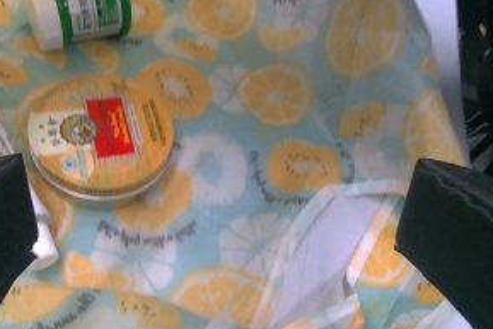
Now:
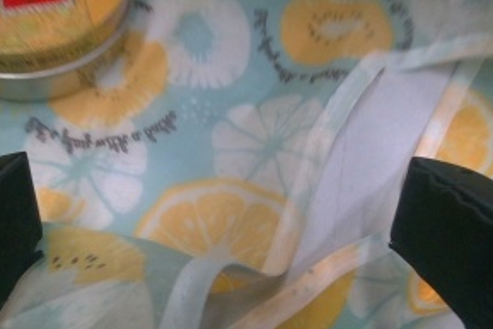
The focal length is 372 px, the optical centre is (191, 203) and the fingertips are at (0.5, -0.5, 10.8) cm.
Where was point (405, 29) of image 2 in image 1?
[349, 169]
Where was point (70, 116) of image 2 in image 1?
[127, 221]
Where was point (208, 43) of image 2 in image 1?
[218, 173]
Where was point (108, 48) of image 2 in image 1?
[156, 180]
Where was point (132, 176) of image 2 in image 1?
[166, 264]
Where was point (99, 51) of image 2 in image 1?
[151, 183]
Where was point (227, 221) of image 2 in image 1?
[228, 296]
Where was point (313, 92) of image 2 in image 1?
[285, 212]
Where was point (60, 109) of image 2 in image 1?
[120, 215]
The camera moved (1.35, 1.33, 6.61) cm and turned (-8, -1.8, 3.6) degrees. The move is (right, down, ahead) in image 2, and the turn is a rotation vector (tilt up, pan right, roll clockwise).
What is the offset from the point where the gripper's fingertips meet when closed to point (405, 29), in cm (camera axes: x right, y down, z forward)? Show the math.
In image 1: (349, 169)
Lens distortion: small
Corrected for the turn = (349, 169) rotated by (8, 1.8, -3.6) degrees = (363, 104)
Parallax in y = 104 - 29 = 75 px
Pixels from centre = 104 - 203 = -99 px
Depth = (focal length * move down - pixels from centre * move ahead) / parallax = (372 * 1.33 - (-99) * 6.61) / 75 = (494.76 - (-654.39)) / 75 = 1149.15 / 75 = 15.3 cm
Right of the camera = (x - centre x) * depth / focal length = (405 - 191) * 15.3 / 372 = 8.8 cm
Down from the camera = (y - centre y) * depth / focal length = (29 - 203) * 15.3 / 372 = -7.2 cm
From the fingertips = (right, down, depth) - fingertips = (8.8, -7.2, 15.3) - (0.5, -0.5, 10.8) = (8.3, -6.7, 4.5) cm
Between the fingers? no
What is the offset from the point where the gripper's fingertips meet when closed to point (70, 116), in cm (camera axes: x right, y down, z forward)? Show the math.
In image 1: (127, 221)
Lens distortion: small
Corrected for the turn = (127, 221) rotated by (8, 1.8, -3.6) degrees = (138, 173)
Parallax in x = 138 - 70 = 68 px
Pixels from centre = 138 - 191 = -53 px
Depth = (focal length * move right - pixels from centre * move ahead) / parallax = (372 * 1.35 - (-53) * 6.61) / 68 = (502.2 - (-350.33)) / 68 = 852.53 / 68 = 12.5 cm
Right of the camera = (x - centre x) * depth / focal length = (70 - 191) * 12.5 / 372 = -4.1 cm
Down from the camera = (y - centre y) * depth / focal length = (116 - 203) * 12.5 / 372 = -2.9 cm
From the fingertips = (right, down, depth) - fingertips = (-4.1, -2.9, 12.5) - (0.5, -0.5, 10.8) = (-4.6, -2.4, 1.7) cm
Between the fingers? no
